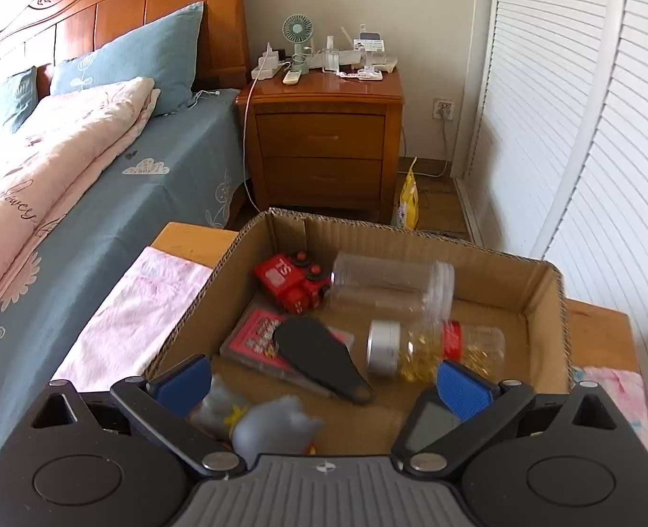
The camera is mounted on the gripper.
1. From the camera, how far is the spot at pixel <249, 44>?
About 108.7 cm
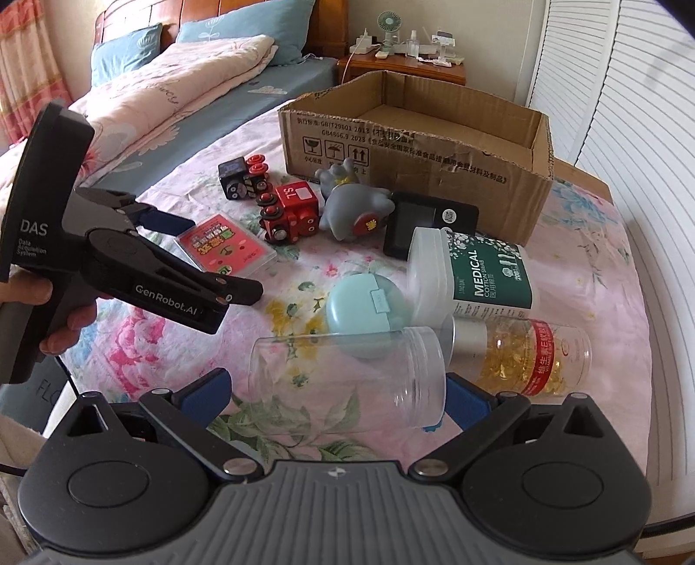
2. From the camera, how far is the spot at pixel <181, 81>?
About 66.4 cm
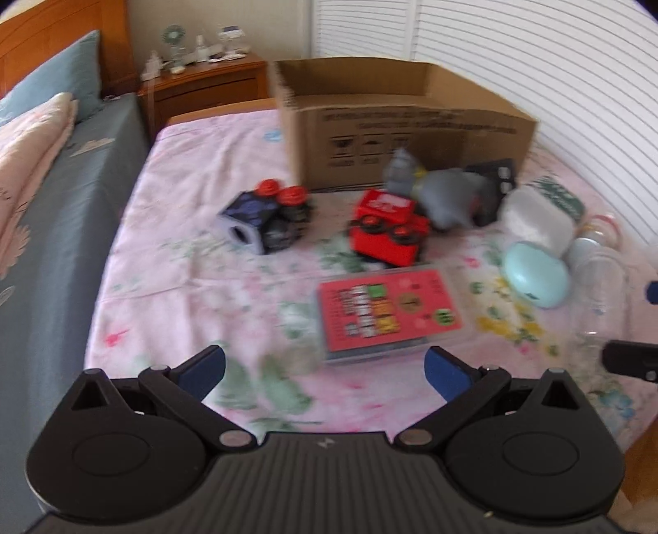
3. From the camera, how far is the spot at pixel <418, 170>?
About 21.1 cm
